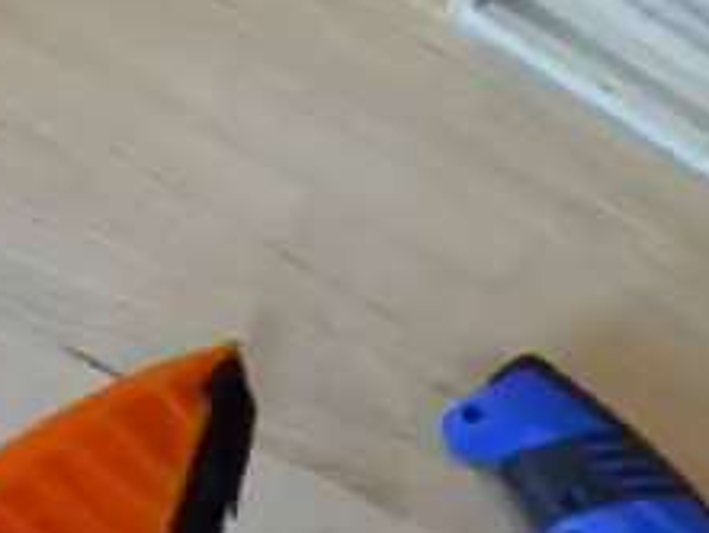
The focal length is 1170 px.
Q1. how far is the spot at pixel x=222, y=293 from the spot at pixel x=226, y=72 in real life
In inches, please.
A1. Straight line: 3.5in.

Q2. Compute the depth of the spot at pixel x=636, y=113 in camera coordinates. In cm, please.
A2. Roughly 44.9cm from the viewpoint.

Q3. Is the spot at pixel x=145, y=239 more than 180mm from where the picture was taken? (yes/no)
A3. Yes

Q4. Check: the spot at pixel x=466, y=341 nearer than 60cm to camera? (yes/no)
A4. Yes

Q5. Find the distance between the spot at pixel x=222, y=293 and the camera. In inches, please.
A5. Close to 16.1in.

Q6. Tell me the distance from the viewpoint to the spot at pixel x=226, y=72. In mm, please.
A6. Somewhere near 445mm.

